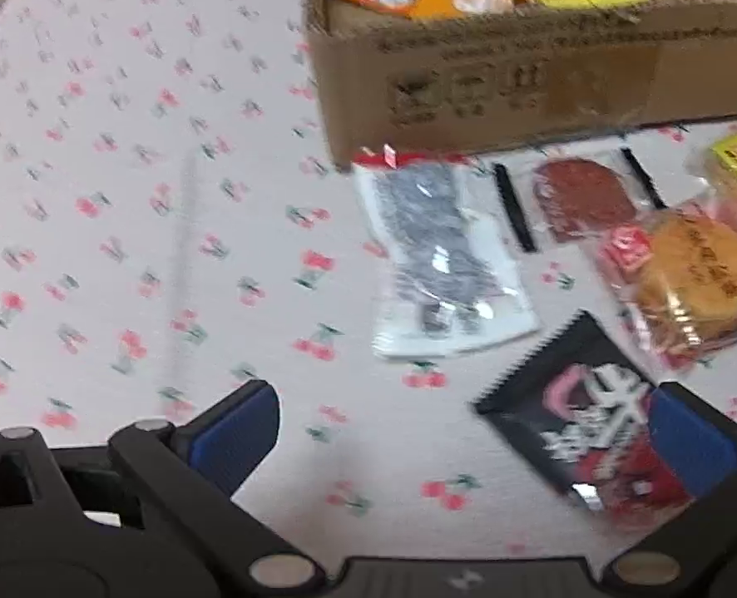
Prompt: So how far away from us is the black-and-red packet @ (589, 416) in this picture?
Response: 19.4cm

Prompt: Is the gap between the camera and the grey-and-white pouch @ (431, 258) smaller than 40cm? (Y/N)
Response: Y

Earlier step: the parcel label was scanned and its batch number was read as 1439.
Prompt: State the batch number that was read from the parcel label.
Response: The batch number read from the label was 1439.

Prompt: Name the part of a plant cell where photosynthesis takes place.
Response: The chloroplast

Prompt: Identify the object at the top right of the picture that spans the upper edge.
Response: It is a brown cardboard box with printed handling symbols on its side.

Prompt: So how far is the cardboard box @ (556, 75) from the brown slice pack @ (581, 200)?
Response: 5.6cm

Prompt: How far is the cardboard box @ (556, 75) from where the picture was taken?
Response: 24.5cm

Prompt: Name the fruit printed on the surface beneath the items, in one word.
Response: Cherries

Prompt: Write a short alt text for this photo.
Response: A gripper with blue pads hovers over packaged snacks lying beside a cardboard box on a patterned cloth.

